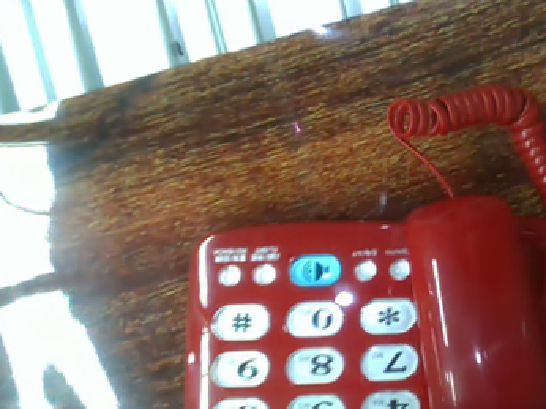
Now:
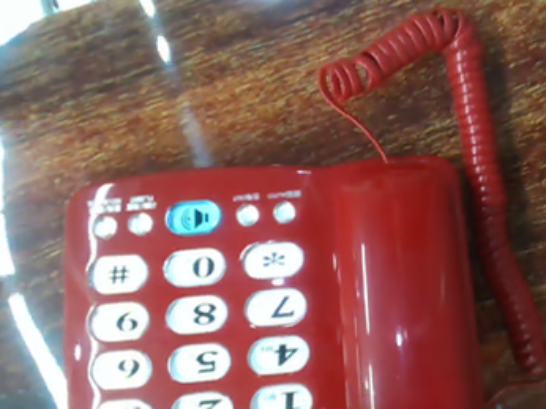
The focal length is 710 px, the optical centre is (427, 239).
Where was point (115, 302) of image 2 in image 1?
[238, 349]
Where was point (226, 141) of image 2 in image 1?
[341, 193]
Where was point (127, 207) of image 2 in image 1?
[251, 257]
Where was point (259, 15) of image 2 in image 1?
[380, 74]
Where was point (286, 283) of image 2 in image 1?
[399, 338]
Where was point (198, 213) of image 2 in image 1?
[319, 267]
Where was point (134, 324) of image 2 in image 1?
[255, 372]
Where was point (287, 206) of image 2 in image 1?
[403, 263]
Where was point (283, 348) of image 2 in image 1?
[394, 402]
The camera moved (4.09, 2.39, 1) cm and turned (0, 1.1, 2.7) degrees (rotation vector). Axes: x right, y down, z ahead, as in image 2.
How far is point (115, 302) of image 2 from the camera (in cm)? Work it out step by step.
In image 1: (238, 349)
Lens distortion: small
Corrected for the turn = (238, 349) rotated by (0, -1.1, -2.7) degrees = (229, 359)
Shift in x = 229 - 115 = 114 px
Pixels from centre = 229 - 427 = -198 px
Depth = (focal length * move right - pixels from centre * move ahead) / shift = (710 * 4.09 - (-198) * 1) / 114 = (2903.9 - (-198)) / 114 = 3101.9 / 114 = 27.2 cm
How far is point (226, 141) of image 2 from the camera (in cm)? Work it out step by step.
In image 1: (341, 193)
Lens distortion: small
Corrected for the turn = (341, 193) rotated by (0, -1.1, -2.7) degrees = (325, 197)
Shift in x = 325 - 226 = 99 px
Pixels from centre = 325 - 427 = -102 px
Depth = (focal length * move right - pixels from centre * move ahead) / shift = (710 * 4.09 - (-102) * 1) / 99 = (2903.9 - (-102)) / 99 = 3005.9 / 99 = 30.4 cm
